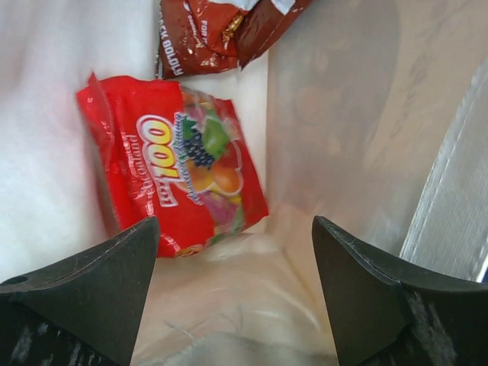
Prompt: Do I correct left or right to get aligned with the red snack packet at (176, 168)?
[A] left [B] right
Response: A

Prompt: From the fingertips, how far forward (along the gripper axis) is the red snack packet at (176, 168)?
[A] 0.072 metres [B] 0.040 metres [C] 0.013 metres [D] 0.023 metres
Response: A

